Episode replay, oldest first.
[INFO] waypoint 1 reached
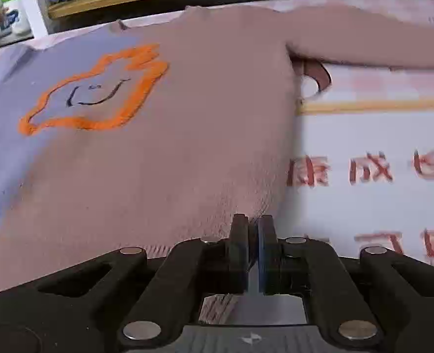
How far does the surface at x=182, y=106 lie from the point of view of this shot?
about 282 millimetres

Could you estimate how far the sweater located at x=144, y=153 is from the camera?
about 240 millimetres

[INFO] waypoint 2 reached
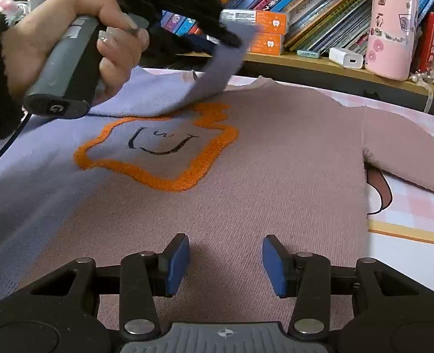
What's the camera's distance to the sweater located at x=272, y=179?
about 222 millimetres

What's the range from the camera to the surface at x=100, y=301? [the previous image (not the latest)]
about 69 millimetres

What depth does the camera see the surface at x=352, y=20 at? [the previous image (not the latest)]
about 360 millimetres

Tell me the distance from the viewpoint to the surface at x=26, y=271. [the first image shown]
about 173 millimetres

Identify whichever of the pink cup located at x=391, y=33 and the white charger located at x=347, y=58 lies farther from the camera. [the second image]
the white charger

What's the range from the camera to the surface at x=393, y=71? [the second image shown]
about 393 millimetres

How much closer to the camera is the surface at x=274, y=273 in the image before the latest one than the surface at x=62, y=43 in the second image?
61 millimetres

